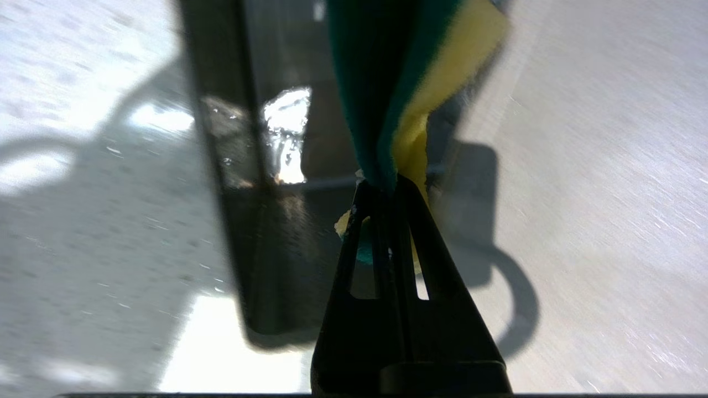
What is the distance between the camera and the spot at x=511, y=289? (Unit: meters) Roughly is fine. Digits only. 0.25
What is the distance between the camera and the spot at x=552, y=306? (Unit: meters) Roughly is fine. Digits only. 0.25
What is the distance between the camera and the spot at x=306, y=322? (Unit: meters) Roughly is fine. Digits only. 0.22
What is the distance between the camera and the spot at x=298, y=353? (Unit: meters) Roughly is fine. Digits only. 0.22
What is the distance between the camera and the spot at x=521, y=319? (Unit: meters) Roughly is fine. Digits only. 0.25
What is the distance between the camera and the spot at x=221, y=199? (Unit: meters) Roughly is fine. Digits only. 0.18
